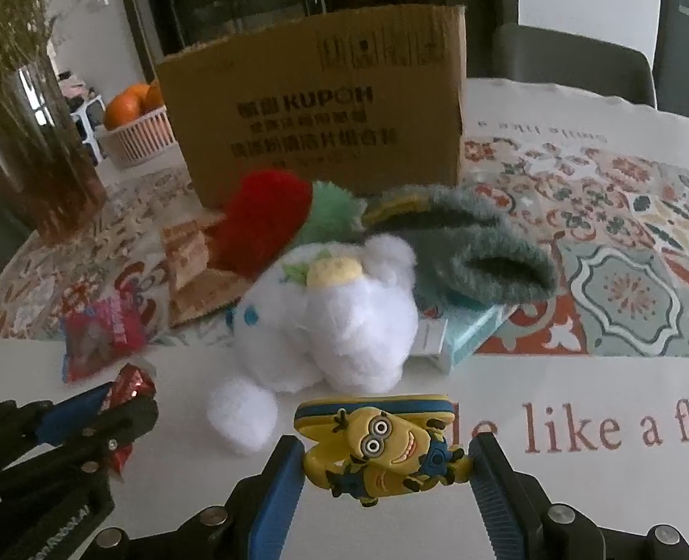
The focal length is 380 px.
What's the straight distance from the red pompom seen at (257, 217) over to the spot at (510, 145) in centimeters?
29.3 centimetres
What's the z-distance of the grey fuzzy slipper seen at (478, 254) from the camera in centimeters?
14.9 centimetres
What's the camera's distance to the spot at (169, 452) in centimeters?
17.6 centimetres
How far away does the red pompom seen at (257, 217) sit from the point where this was shot in centimeters?
21.7 centimetres
Find the distance between the spot at (552, 447) and the grey fuzzy slipper seen at (478, 254). Measure in centimeters.
9.7 centimetres
